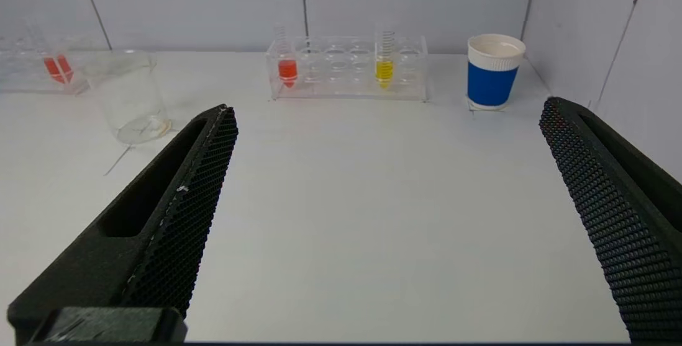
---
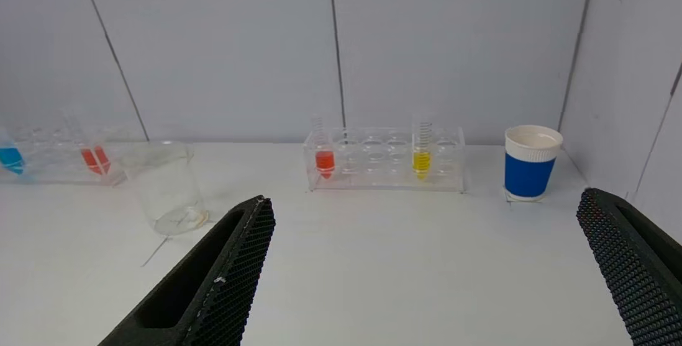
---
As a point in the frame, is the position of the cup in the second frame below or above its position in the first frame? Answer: Below.
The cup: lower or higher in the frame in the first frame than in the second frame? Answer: Higher.
